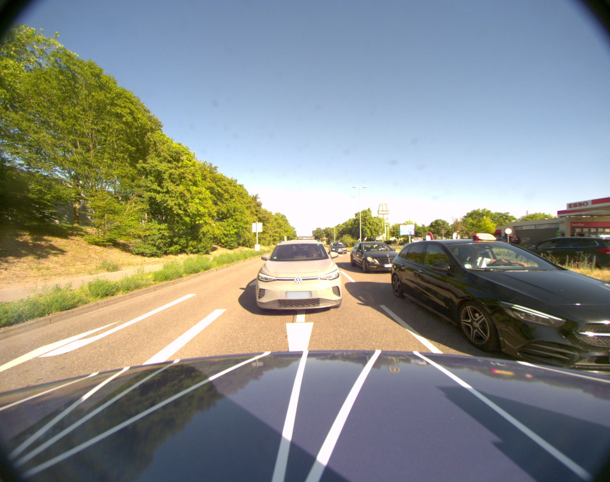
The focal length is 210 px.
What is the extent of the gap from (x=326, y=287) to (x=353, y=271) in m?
7.44

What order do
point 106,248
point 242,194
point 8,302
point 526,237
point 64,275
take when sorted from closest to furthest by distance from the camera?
point 8,302, point 64,275, point 106,248, point 242,194, point 526,237

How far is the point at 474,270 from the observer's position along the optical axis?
3977 millimetres

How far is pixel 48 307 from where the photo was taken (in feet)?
15.5

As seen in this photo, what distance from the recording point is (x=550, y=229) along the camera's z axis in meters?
36.9

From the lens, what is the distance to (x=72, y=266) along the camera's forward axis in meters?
9.97

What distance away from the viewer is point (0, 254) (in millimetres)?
8664

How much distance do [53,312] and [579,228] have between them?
192 feet

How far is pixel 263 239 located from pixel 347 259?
3513 centimetres

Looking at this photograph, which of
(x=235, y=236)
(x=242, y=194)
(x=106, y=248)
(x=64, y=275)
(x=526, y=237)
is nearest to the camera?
(x=64, y=275)

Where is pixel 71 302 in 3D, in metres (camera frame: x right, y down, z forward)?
(-5.49, 1.38, 5.00)

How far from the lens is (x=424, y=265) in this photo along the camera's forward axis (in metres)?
4.42

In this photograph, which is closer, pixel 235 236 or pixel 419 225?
pixel 235 236

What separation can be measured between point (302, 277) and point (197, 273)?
836cm

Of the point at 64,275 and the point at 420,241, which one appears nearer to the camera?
the point at 64,275

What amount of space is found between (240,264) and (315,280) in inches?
556

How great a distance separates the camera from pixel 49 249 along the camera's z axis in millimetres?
10445

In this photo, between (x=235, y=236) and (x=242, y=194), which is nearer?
(x=235, y=236)

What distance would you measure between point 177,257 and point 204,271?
7.81 m

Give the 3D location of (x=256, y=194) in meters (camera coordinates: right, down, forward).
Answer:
(-10.59, -10.32, 45.77)

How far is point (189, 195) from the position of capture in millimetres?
14841

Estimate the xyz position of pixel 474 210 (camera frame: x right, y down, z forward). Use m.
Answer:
(53.50, -10.58, 68.18)

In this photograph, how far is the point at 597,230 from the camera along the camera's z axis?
3483 centimetres
